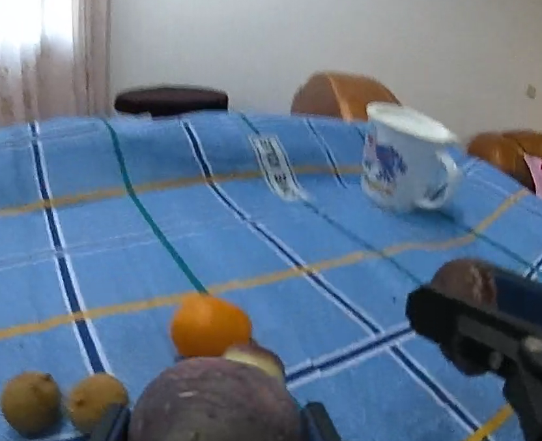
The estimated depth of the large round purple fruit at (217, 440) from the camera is 82 millimeters.
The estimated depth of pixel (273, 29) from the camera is 2294 millimeters.
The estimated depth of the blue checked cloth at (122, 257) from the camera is 261 millimeters.
